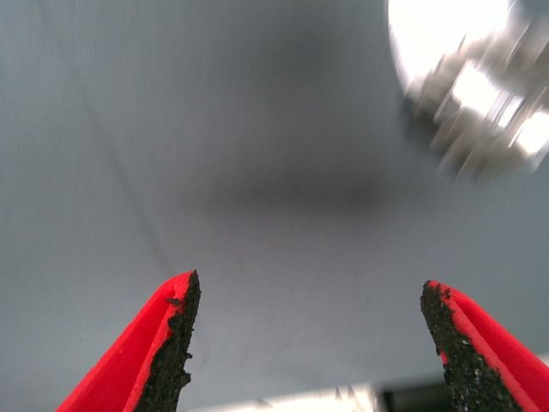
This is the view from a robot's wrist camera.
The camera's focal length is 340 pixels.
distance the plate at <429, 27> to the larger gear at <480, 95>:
38 mm
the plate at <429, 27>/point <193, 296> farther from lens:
The plate at <429, 27>
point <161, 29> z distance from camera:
130 mm
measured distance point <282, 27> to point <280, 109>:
32 mm
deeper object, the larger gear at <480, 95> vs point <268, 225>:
Point <268, 225>
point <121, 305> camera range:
206 mm
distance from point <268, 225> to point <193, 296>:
95 mm
